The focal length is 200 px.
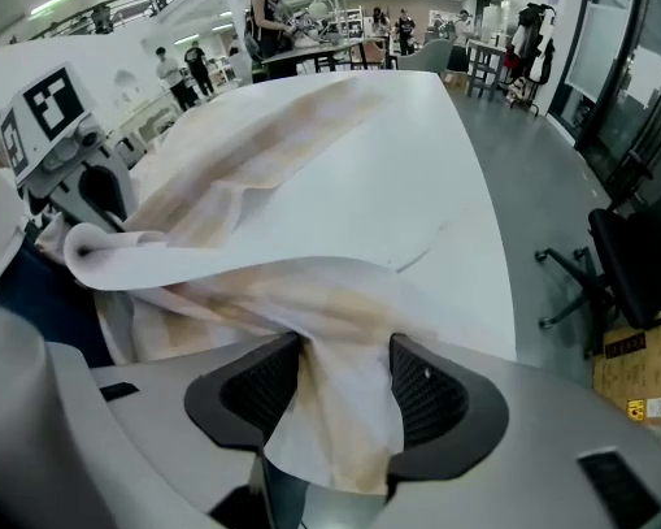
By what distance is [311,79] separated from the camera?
15.02 inches

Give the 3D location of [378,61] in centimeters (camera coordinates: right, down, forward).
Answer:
(54.5, -242.9, 158.5)

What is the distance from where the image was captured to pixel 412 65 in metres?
0.910

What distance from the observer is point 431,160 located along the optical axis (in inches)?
6.31

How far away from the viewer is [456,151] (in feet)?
0.526

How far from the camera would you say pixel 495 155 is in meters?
1.151

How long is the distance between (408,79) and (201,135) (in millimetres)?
456

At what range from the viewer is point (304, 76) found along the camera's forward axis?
417mm

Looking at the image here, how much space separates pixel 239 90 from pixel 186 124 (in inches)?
8.58

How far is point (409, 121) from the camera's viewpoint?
0.663ft

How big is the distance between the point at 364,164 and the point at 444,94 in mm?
273

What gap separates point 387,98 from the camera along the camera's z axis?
0.818ft

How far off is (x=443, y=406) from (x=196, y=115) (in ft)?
2.395

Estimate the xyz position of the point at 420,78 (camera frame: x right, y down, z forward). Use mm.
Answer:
(196, -410, 294)

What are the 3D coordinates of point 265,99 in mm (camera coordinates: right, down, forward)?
(-159, -377, 352)

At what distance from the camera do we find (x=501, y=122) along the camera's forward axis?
4.471ft

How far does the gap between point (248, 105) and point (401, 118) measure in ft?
1.181

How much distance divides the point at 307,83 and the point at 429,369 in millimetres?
579

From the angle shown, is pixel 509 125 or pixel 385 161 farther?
pixel 509 125
